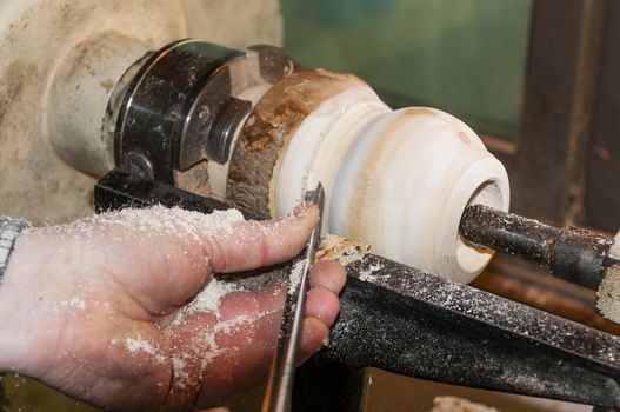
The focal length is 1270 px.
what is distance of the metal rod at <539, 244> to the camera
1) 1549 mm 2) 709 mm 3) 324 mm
2)
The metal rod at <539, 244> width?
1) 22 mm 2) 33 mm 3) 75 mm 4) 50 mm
1)
